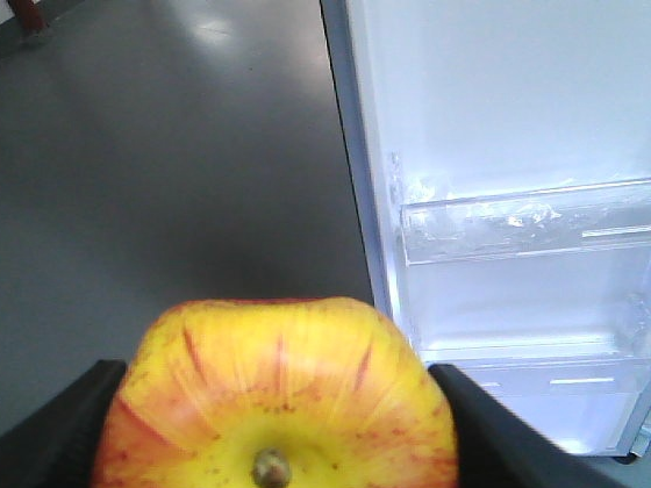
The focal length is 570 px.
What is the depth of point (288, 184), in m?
1.847
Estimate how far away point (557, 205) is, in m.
0.525
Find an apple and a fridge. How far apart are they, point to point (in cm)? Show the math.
Apple: at (278, 429), depth ≈ 9.3 cm
Fridge: at (498, 116), depth ≈ 53.5 cm
Gap in the image plane ≈ 25.8 cm
Depth gap = 53.5 - 9.3 = 44.2 cm
Total distance = sqrt(gap in the image plane^2 + depth gap^2) = sqrt(25.8^2 + 44.2^2) = 51.2 cm
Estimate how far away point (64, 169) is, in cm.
223.5
